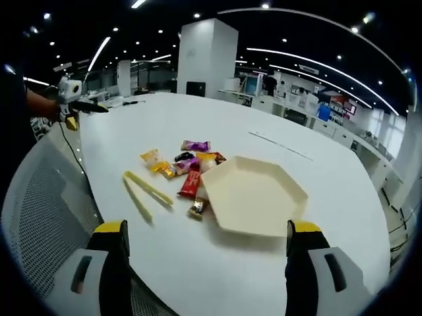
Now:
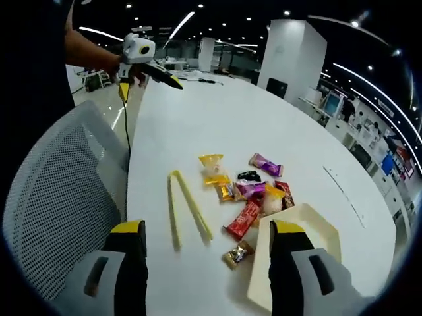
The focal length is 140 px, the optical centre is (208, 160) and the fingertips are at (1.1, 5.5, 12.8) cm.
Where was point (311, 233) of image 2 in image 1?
[254, 175]
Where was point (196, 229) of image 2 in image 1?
[158, 203]
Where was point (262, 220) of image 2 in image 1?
[202, 176]
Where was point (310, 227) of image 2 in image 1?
[250, 172]
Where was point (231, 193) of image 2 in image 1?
[173, 171]
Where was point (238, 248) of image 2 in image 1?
[196, 203]
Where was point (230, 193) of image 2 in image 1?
[173, 171]
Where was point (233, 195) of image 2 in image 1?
[175, 171]
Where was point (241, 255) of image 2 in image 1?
[201, 207]
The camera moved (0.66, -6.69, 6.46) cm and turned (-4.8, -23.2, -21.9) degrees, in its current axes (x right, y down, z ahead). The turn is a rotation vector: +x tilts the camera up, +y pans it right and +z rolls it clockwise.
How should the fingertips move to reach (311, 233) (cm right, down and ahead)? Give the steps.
Match in image 1: (254, 175)
Lens distortion: too large to triangulate
Depth: about 18.7 cm
Right of the camera: about 20.0 cm
Down from the camera: about 14.1 cm
Offset = (right, down, depth) - fingertips = (20.0, 14.1, 18.7) - (1.1, 5.5, 12.8) = (18.9, 8.6, 5.9) cm
If I closed now, would that point be between the fingertips? no
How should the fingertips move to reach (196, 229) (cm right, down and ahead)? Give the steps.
Match in image 1: (158, 203)
Lens distortion: too large to triangulate
Depth: about 19.1 cm
Right of the camera: about -1.7 cm
Down from the camera: about 10.3 cm
Offset = (right, down, depth) - fingertips = (-1.7, 10.3, 19.1) - (1.1, 5.5, 12.8) = (-2.8, 4.8, 6.3) cm
If I closed now, would that point be between the fingertips? no
